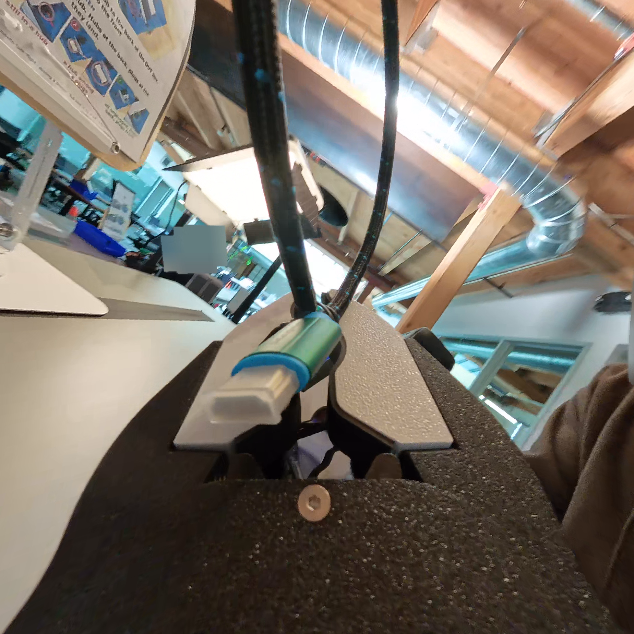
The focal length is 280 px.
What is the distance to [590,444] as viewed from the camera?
31.5 centimetres

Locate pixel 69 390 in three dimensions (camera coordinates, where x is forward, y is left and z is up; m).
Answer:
(0.184, 0.165, -0.049)

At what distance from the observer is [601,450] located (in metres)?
0.288

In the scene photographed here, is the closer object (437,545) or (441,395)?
(437,545)

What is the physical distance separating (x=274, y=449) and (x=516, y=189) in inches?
84.48

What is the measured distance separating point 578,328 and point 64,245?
383.5cm

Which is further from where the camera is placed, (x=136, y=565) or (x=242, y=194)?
(x=242, y=194)

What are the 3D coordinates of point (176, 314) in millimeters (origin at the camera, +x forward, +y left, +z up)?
(502, 256, 4)

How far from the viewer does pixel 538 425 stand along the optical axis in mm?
2095

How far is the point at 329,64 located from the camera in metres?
1.714

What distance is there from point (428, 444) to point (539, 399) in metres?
5.490

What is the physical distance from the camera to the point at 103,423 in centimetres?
17.8

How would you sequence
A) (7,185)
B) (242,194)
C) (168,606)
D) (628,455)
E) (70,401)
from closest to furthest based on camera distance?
(168,606)
(70,401)
(628,455)
(242,194)
(7,185)

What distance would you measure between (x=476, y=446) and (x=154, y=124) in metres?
0.490

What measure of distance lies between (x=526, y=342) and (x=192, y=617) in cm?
347.5

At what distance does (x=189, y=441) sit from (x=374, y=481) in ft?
0.137

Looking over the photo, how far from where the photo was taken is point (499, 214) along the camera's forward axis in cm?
196.0

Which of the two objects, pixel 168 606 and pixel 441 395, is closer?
pixel 168 606

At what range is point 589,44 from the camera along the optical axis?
155.9 cm

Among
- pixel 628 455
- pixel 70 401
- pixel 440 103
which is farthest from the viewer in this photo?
pixel 440 103

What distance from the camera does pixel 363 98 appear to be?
2079 mm

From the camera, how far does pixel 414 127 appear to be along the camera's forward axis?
174.0cm

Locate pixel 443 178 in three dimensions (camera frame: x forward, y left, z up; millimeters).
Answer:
(2194, -1006, 1106)
